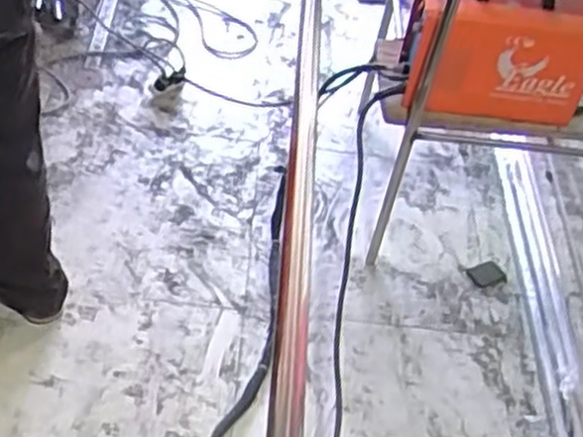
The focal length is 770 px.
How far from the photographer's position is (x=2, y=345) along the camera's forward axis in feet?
5.39

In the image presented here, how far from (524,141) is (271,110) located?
32.37 inches

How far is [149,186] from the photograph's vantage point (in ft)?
6.49

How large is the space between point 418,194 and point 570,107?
0.57 m

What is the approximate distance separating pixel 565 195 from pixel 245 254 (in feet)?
2.80

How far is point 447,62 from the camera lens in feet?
4.86

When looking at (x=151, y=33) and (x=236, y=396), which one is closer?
(x=236, y=396)

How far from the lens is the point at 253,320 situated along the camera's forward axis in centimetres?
175.5

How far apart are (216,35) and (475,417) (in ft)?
4.70

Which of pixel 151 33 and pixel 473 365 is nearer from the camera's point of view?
pixel 473 365

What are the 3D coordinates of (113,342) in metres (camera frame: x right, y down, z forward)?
(-0.385, 0.268, 1.675)

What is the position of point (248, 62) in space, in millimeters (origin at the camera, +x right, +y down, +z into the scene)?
(-129, -464, 2340)

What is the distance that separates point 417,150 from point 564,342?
25.05 inches

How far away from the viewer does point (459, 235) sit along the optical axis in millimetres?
1933

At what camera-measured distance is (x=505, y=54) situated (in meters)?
1.45

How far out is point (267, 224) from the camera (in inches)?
75.51

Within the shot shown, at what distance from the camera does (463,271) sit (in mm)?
1856

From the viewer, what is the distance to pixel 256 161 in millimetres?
2060

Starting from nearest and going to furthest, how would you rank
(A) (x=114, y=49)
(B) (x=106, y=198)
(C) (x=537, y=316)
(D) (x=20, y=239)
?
(D) (x=20, y=239)
(C) (x=537, y=316)
(B) (x=106, y=198)
(A) (x=114, y=49)

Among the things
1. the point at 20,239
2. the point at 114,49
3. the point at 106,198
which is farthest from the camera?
the point at 114,49

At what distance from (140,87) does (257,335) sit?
35.78 inches

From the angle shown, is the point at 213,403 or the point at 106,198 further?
the point at 106,198

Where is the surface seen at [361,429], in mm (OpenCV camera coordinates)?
(144, 435, 1579)
